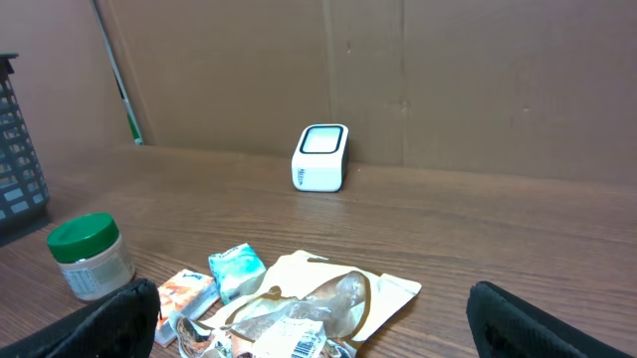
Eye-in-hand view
lateral offset of the green-lidded container @ <85, 243> from the gripper fingers? Measure in centimetres. left 25.1cm
fingertips to the green-lidded container @ <85, 243>, forward component along the tool axis only? Measure in centimetres. 21.2cm
